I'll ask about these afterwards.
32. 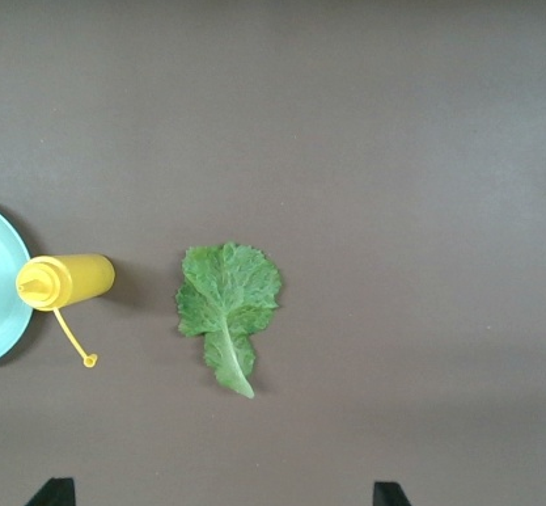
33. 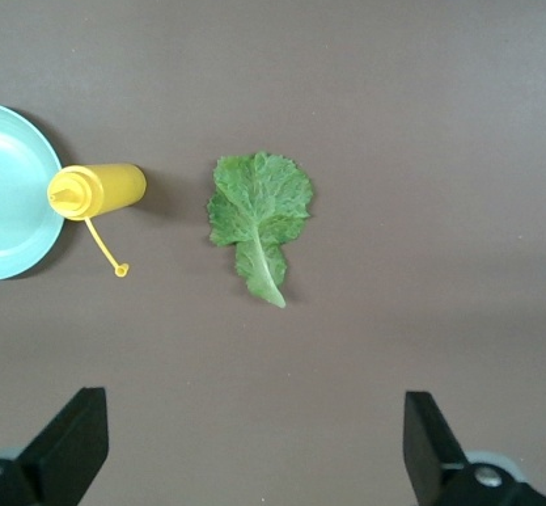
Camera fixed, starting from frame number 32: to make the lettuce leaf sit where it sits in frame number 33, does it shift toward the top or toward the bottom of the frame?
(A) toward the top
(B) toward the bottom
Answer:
A
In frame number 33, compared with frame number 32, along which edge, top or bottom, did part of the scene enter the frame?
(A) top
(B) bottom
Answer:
B
